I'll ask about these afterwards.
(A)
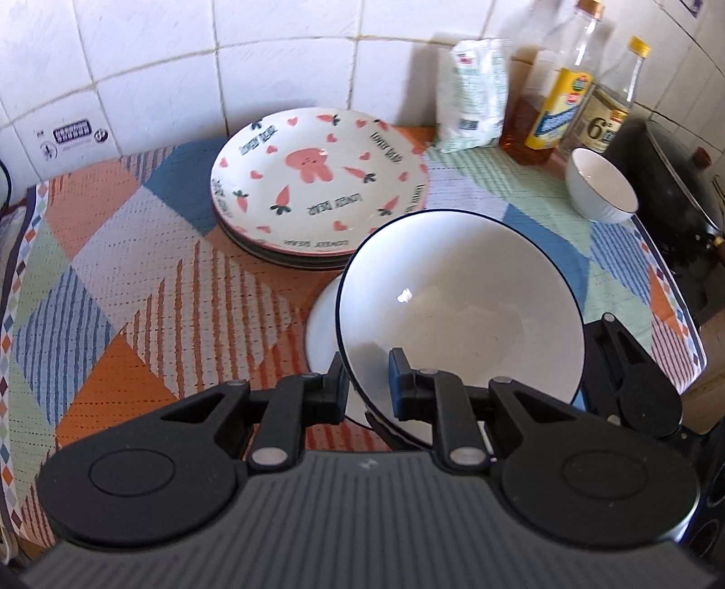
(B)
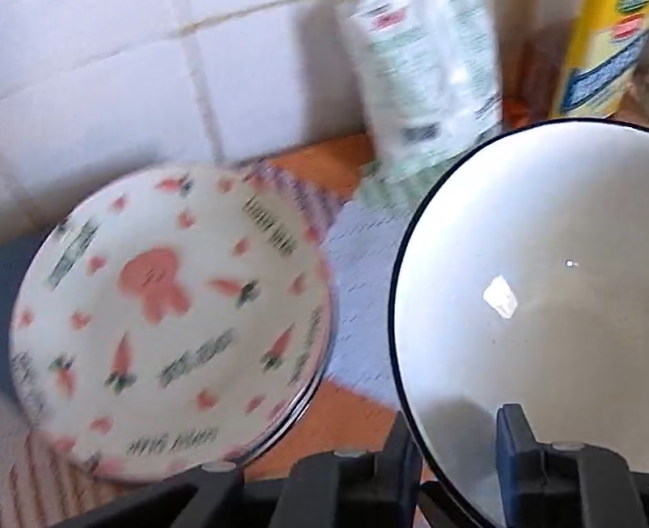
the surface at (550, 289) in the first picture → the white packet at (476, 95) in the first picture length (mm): 280
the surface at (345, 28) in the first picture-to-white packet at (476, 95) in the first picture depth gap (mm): 49
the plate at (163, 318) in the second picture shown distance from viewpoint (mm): 359
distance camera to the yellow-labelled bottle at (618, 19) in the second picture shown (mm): 318
